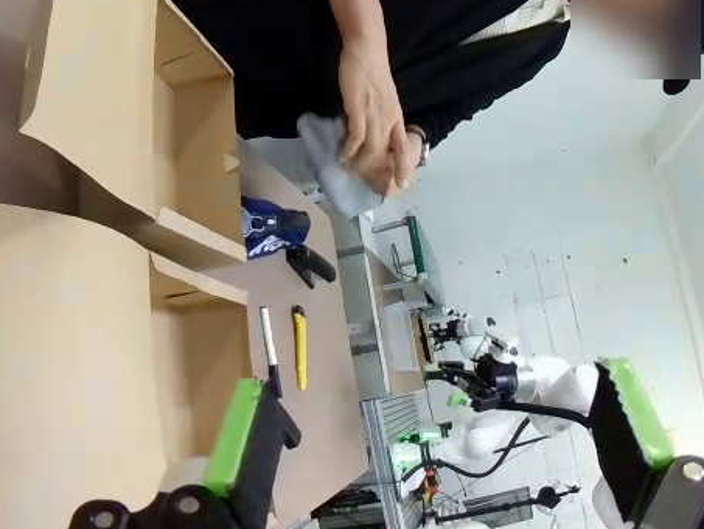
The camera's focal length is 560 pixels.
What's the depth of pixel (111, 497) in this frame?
About 313 mm.
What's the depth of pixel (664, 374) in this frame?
About 3175 mm.
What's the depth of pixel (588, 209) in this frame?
About 3656 mm.
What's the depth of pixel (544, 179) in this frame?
About 3786 mm.
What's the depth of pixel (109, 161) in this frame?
About 367 mm.
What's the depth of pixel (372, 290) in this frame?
About 2104 mm.
